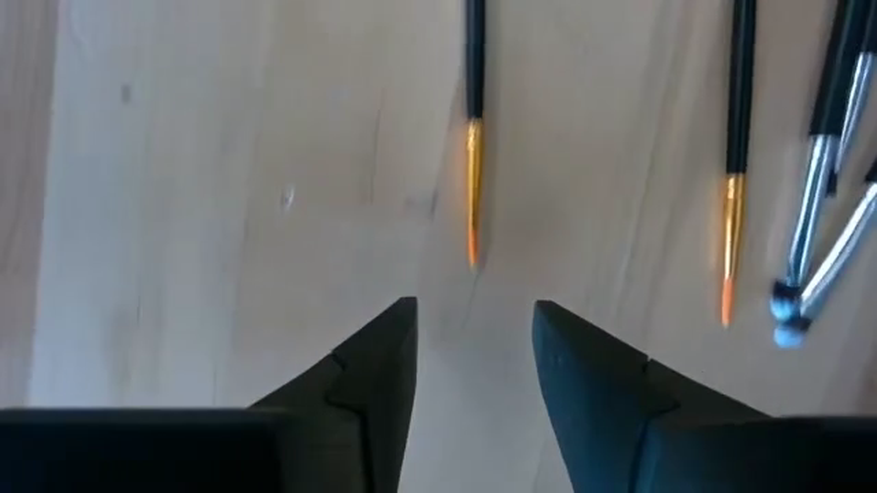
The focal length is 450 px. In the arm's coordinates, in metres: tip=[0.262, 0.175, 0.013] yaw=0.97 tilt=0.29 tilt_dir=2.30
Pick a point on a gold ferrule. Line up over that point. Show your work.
Gold ferrule: at (735, 182)
Going straight down, the gripper lands at: (479, 322)
Offset right in the picture ≈ 0.068 m
Offset up in the picture ≈ 0.036 m
Picture right, in the arm's axes = (cos(yaw), sin(yaw)) = (cos(0.97), sin(0.97)) = (0.565, 0.825)
Picture up, in the arm's axes = (-sin(yaw), cos(yaw)) = (-0.825, 0.565)
Move = offset right × picture right + offset up × picture up = 0.068 × (0.565, 0.825) + 0.036 × (-0.825, 0.565) = (0.009, 0.076) m
New position = tip + move = (0.262, 0.175) + (0.009, 0.076) = (0.271, 0.251) m
Length of the move = √(0.009² + 0.076²) = 0.077 m
Already lined up (within 0.02 m)? 0.077 ≥ 0.02, so no
